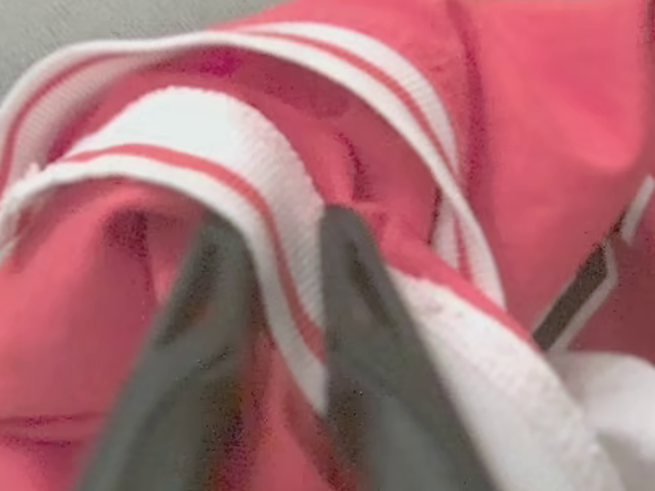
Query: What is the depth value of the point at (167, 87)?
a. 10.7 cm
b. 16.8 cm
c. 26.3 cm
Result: a.
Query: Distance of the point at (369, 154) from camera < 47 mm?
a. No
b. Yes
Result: a.
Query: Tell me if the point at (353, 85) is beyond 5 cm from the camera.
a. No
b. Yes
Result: b.
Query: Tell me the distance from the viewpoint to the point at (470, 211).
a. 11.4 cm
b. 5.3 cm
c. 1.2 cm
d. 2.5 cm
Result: a.
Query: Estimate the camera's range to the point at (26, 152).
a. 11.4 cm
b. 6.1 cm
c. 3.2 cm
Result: a.
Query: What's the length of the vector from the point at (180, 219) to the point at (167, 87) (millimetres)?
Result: 22 mm.
